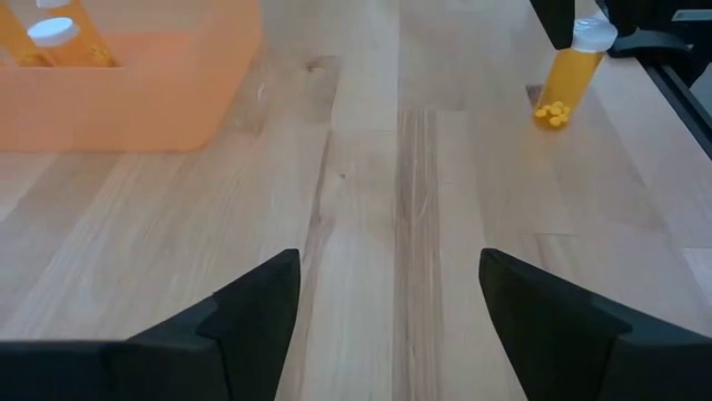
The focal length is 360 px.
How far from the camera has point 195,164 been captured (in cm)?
23.5

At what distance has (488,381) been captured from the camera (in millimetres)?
144

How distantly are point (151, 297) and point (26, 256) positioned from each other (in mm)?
86

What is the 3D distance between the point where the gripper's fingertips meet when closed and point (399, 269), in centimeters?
7.1

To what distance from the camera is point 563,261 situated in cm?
17.6

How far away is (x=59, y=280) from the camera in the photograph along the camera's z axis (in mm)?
187

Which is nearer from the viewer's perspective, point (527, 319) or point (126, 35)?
point (527, 319)

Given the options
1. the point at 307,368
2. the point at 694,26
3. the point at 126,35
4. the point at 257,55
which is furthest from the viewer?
the point at 694,26

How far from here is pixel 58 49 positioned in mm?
231

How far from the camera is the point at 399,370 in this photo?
149 millimetres

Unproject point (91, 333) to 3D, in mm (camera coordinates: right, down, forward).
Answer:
(-125, 61, 167)

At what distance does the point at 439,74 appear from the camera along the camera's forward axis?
0.925ft

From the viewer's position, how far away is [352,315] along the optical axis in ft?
0.542

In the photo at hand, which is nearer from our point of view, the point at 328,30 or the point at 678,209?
the point at 678,209

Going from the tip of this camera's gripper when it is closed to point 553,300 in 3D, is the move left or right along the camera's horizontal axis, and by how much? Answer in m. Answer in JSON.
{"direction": "right", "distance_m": 0.029}

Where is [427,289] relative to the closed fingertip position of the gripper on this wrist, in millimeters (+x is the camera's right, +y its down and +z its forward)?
(23, 21, 62)

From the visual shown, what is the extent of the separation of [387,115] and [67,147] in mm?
224

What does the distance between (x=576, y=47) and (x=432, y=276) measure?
14.7cm

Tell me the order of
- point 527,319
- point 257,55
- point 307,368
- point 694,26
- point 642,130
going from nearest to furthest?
1. point 527,319
2. point 307,368
3. point 642,130
4. point 257,55
5. point 694,26

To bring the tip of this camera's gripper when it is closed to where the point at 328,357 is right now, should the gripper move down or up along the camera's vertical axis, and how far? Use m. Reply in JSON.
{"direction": "down", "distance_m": 0.047}

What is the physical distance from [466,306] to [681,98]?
22.9 cm

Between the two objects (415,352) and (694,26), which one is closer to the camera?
(415,352)

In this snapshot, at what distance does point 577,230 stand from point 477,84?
5.36 inches

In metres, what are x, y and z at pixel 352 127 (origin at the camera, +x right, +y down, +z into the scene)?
(-0.005, -0.052, 0.248)

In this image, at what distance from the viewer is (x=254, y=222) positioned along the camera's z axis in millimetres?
202

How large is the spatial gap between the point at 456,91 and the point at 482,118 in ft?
0.111

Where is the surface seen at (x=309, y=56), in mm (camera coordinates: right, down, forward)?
(-42, -127, 311)
